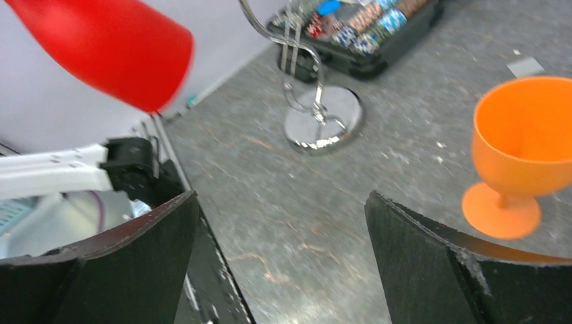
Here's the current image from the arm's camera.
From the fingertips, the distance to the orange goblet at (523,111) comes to twenty-four centimetres.
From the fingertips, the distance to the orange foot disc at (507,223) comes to thirty-one centimetres.
